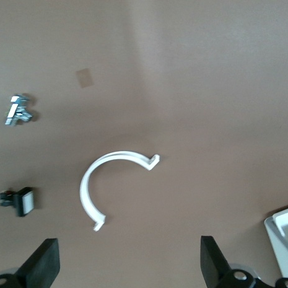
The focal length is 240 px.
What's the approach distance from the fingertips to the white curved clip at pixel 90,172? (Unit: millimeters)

293 millimeters ahead.

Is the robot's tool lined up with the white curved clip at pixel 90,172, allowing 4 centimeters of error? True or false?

false

